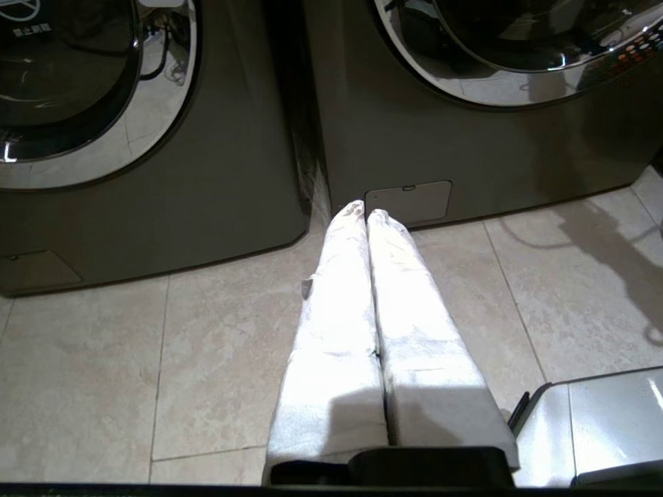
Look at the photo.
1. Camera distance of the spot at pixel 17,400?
0.823 m
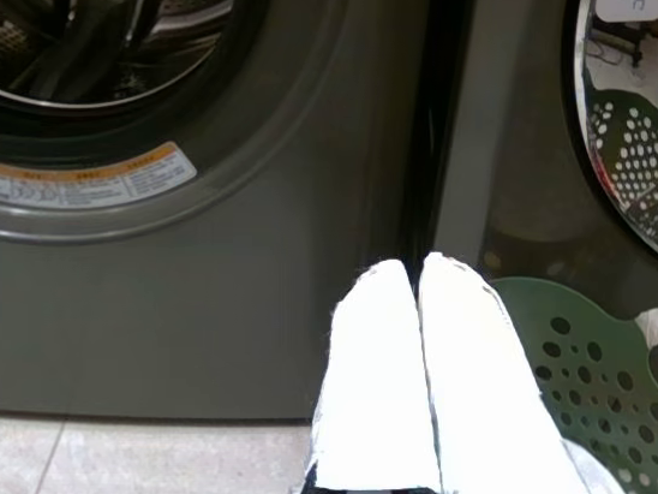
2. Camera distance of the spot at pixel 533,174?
0.671 m
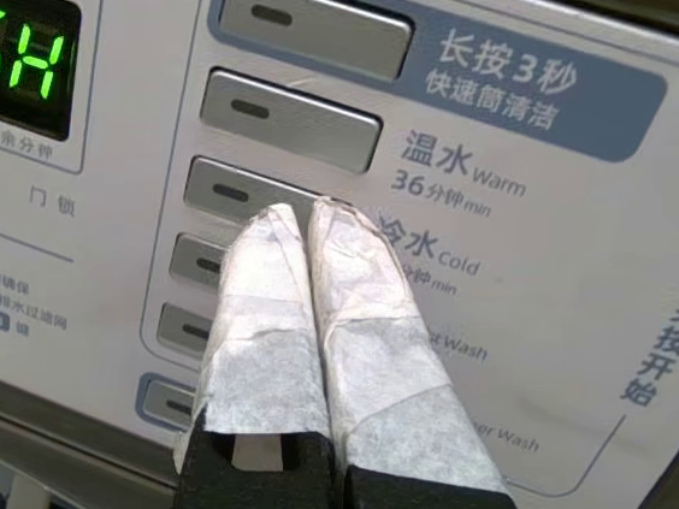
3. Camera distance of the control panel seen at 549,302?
0.130 m
